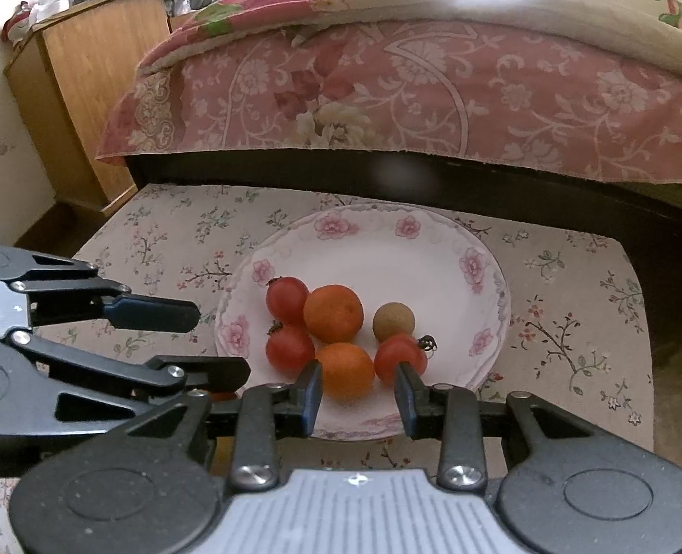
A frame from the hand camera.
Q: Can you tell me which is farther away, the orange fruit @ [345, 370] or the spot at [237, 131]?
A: The spot at [237, 131].
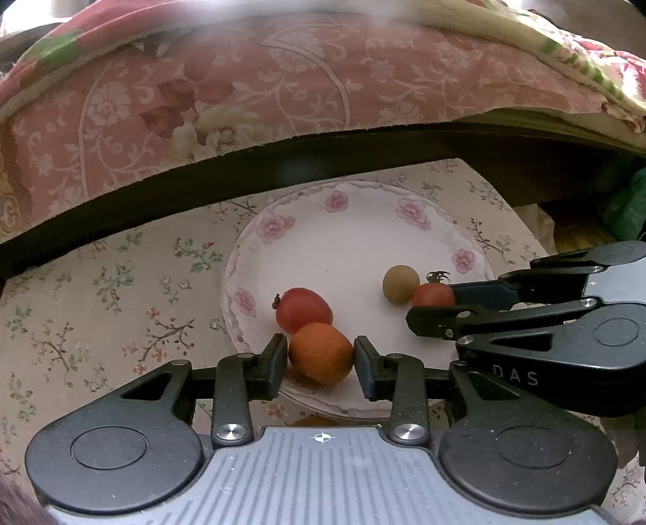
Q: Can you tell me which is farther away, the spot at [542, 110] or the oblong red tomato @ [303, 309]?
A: The spot at [542, 110].
